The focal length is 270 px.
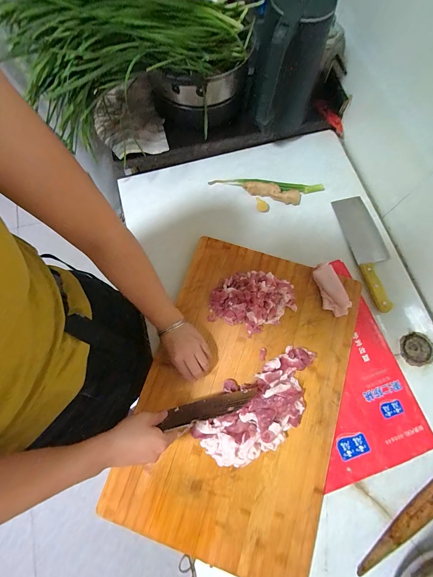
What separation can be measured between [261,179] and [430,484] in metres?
0.715

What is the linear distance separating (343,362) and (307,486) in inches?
8.98

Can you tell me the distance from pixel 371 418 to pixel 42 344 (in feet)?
1.906

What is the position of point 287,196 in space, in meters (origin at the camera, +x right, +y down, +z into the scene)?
(0.171, -0.222, 0.646)

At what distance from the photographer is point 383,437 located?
1.671 feet

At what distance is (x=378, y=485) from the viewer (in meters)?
0.493

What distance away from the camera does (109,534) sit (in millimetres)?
1052

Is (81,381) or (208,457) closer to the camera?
(81,381)

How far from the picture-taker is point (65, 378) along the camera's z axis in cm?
37.4

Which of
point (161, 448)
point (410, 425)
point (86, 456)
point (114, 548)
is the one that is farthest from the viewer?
point (114, 548)

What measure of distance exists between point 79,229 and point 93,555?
52.79 inches

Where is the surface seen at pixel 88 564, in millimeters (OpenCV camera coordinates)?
(-486, 1046, 1011)

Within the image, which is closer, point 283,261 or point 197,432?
point 197,432

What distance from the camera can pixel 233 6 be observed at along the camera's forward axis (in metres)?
0.577

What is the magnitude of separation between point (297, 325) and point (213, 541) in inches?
15.86

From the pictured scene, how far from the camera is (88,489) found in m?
1.095

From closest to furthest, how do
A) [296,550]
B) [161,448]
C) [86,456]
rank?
[86,456] → [161,448] → [296,550]

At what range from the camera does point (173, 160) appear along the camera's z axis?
691 mm

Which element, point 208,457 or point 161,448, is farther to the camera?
point 208,457

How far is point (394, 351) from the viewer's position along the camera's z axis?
563 mm

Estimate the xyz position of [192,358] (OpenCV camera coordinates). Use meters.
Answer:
(-0.043, 0.127, 0.485)

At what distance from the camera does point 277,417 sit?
48.1cm

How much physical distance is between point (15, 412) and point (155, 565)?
45.75 inches
